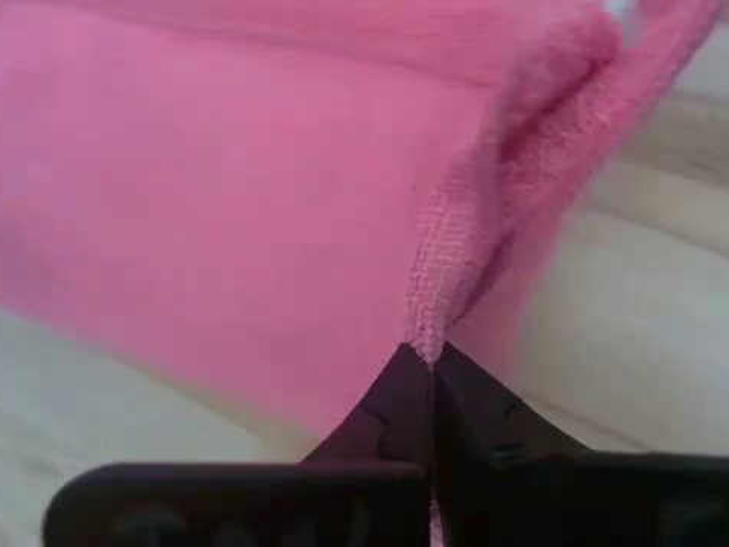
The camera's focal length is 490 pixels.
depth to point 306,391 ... 174 mm
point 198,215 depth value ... 187 mm
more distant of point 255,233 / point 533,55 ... Point 255,233
